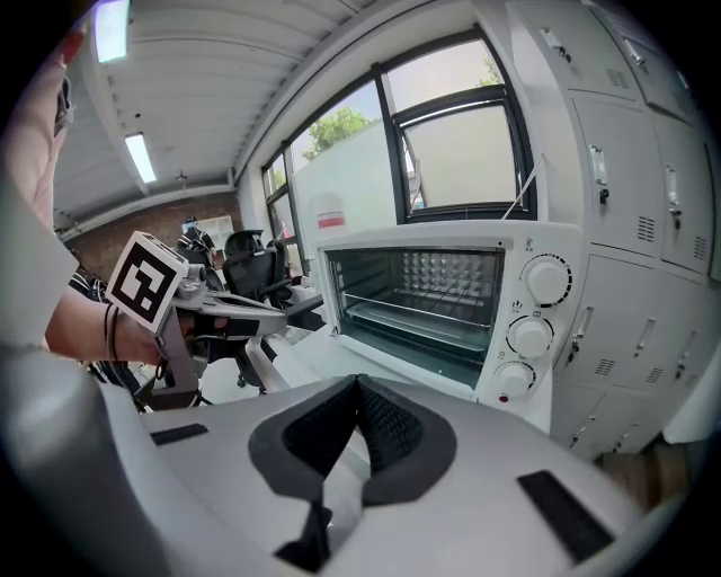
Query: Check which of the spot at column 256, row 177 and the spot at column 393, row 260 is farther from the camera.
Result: the spot at column 256, row 177
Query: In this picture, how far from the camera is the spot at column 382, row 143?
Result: roughly 117.0 cm
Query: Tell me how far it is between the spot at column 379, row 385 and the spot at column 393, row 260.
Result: roughly 46.0 cm
